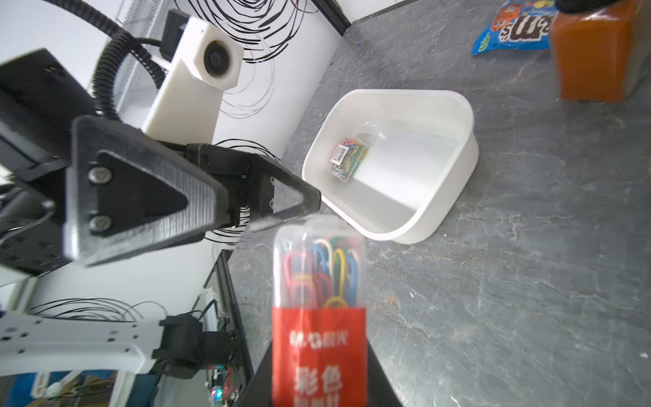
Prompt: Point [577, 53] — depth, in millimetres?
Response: Roughly 167mm from the viewpoint.

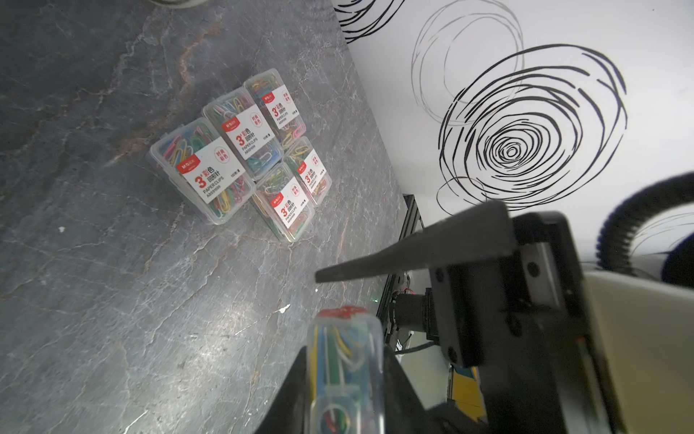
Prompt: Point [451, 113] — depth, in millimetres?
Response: Roughly 515mm from the viewpoint.

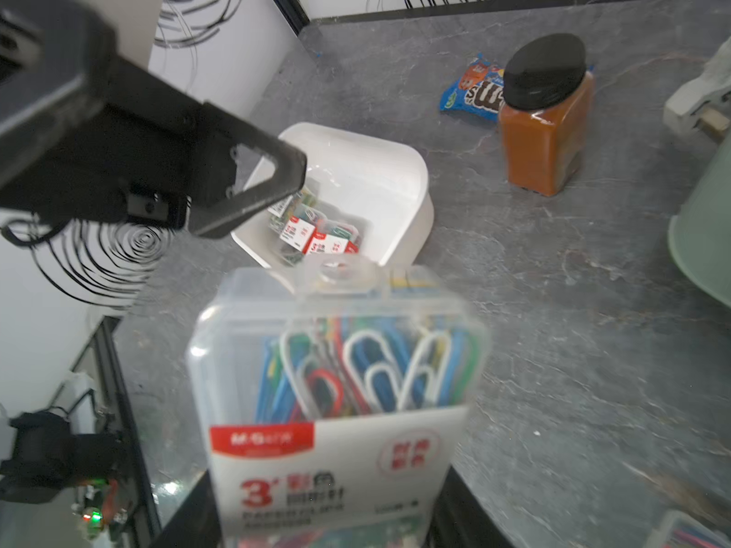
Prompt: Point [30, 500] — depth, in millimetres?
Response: Roughly 329mm from the viewpoint.

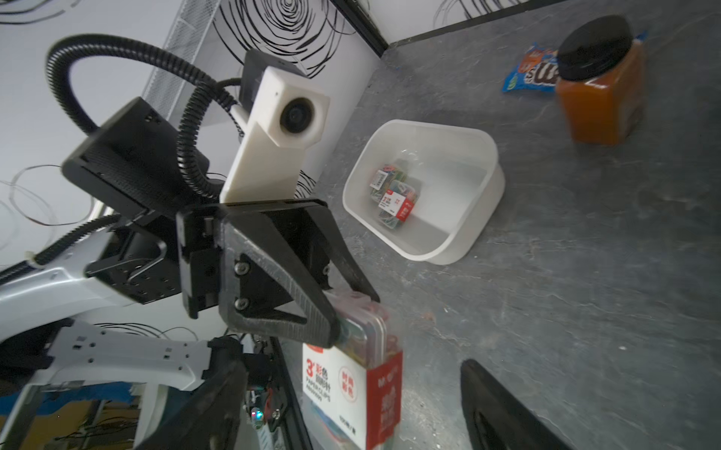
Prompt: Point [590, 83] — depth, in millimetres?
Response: Roughly 202mm from the viewpoint.

